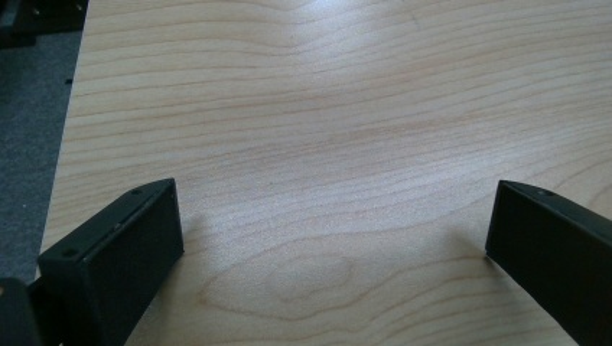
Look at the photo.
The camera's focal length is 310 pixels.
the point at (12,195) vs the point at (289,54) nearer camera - The point at (289,54)
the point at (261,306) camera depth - 9cm
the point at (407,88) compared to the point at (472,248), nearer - The point at (472,248)
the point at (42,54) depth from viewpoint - 108cm
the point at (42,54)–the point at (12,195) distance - 53cm
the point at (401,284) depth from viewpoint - 9cm
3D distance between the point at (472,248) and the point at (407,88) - 7cm
